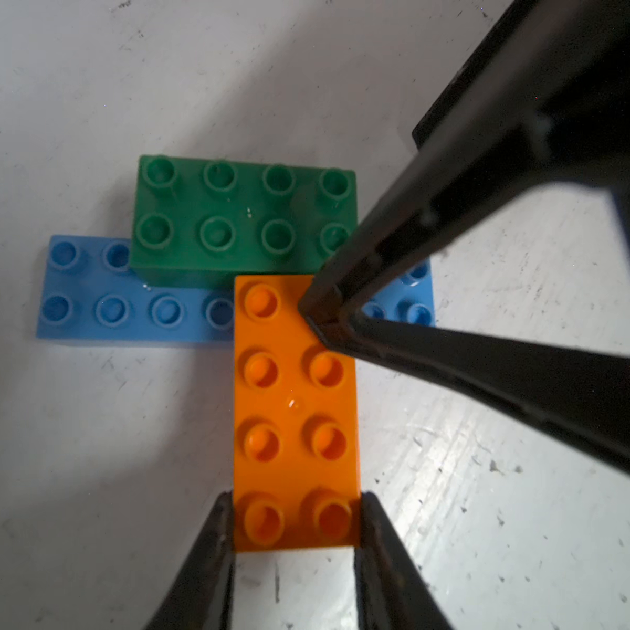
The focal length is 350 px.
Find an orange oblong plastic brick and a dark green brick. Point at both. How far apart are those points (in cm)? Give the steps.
Orange oblong plastic brick: at (295, 495), depth: about 8.5 cm
Dark green brick: at (226, 219), depth: about 9.7 cm
Gap in the image plane: about 6.8 cm
Depth gap = 9.7 - 8.5 = 1.2 cm
Total distance = sqrt(gap in the image plane^2 + depth gap^2) = sqrt(6.8^2 + 1.2^2) = 6.9 cm
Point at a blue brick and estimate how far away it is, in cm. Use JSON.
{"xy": [100, 307], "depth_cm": 10.7}
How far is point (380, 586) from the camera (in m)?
0.069
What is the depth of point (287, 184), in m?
0.104
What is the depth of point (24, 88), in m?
0.141
